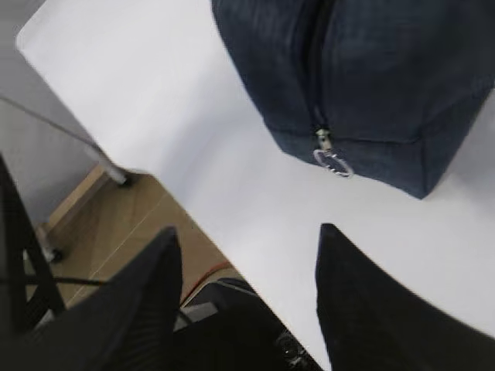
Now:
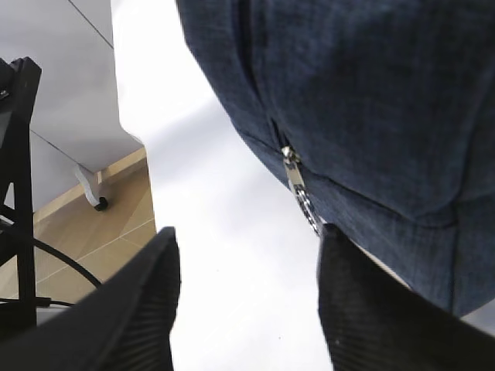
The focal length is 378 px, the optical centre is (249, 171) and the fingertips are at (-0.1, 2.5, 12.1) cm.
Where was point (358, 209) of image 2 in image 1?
[367, 150]
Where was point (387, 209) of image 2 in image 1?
[387, 143]
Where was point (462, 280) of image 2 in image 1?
[428, 166]
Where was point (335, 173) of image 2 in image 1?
[356, 134]
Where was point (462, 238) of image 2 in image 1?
[426, 143]
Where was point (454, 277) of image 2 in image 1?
[425, 167]
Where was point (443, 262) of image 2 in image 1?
[418, 160]
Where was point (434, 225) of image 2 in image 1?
[413, 141]
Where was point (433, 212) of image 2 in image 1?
[412, 135]
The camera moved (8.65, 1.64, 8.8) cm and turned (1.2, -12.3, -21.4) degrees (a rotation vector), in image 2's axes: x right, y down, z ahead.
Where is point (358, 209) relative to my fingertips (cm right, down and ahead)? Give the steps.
In image 1: (367, 150)
Lens distortion: small
With the camera's turn undone = (367, 150) rotated by (-1.2, 12.3, 21.4) degrees = (460, 221)
Parallax in x = 460 - 358 = 102 px
Pixels from centre = 460 - 249 = 211 px
Depth = (focal length × move right - pixels from centre × move ahead) / parallax = (378 × 8.65 - 211 × 8.8) / 102 = (3269.7 - 1856.8) / 102 = 1412.9 / 102 = 13.9 cm
Right of the camera = (x - centre x) × depth / focal length = (358 - 249) × 13.9 / 378 = 4.0 cm
Down from the camera = (y - centre y) × depth / focal length = (209 - 171) × 13.9 / 378 = 1.4 cm
Offset = (right, down, depth) - fingertips = (4.0, 1.4, 13.9) - (-0.1, 2.5, 12.1) = (4.1, -1.1, 1.8) cm
Would the fingertips close on that exact spot? no
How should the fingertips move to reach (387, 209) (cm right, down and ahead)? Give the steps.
In image 1: (387, 143)
Lens distortion: small
With the camera's turn undone = (387, 143) rotated by (-1.2, 12.3, 21.4) degrees = (486, 222)
Parallax in x = 486 - 387 = 99 px
Pixels from centre = 486 - 249 = 237 px
Depth = (focal length × move right - pixels from centre × move ahead) / parallax = (378 × 8.65 - 237 × 8.8) / 99 = (3269.7 - 2085.6) / 99 = 1184.1 / 99 = 12.0 cm
Right of the camera = (x - centre x) × depth / focal length = (387 - 249) × 12.0 / 378 = 4.4 cm
Down from the camera = (y - centre y) × depth / focal length = (209 - 171) × 12.0 / 378 = 1.2 cm
Offset = (right, down, depth) - fingertips = (4.4, 1.2, 12.0) - (-0.1, 2.5, 12.1) = (4.5, -1.3, -0.1) cm
Would the fingertips close on that exact spot? maybe
